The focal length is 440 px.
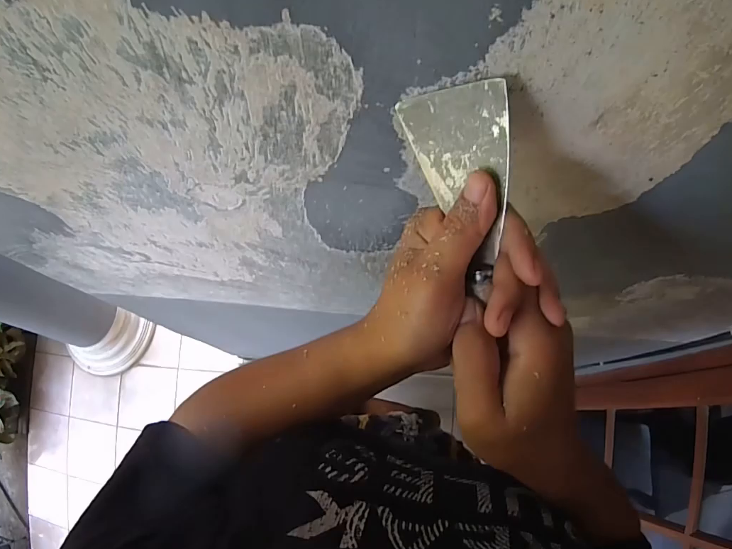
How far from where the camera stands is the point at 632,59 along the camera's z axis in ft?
0.501

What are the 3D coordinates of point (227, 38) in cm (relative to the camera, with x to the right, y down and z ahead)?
(-5.9, -10.7, 16.8)

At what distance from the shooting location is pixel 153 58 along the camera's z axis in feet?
0.574

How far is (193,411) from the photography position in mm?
321

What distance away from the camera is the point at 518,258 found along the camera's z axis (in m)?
0.195

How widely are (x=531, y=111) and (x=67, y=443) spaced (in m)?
2.155

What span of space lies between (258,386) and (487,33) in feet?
0.852

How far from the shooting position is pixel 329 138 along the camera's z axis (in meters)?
0.249

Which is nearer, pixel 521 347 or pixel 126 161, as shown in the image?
pixel 521 347

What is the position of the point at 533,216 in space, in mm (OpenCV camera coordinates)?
(131, -46, 321)

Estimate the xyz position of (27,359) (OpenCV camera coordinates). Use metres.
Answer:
(-1.606, 0.373, 1.582)

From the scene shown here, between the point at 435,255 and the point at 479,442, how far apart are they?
100 millimetres

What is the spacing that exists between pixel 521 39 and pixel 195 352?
1.886 meters

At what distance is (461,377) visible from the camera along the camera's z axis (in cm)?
20.7

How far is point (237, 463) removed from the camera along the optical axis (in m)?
0.237

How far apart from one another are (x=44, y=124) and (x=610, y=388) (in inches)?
47.65

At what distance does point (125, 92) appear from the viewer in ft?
0.644

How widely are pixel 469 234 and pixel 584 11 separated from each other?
0.381 feet

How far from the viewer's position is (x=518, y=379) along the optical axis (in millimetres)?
196
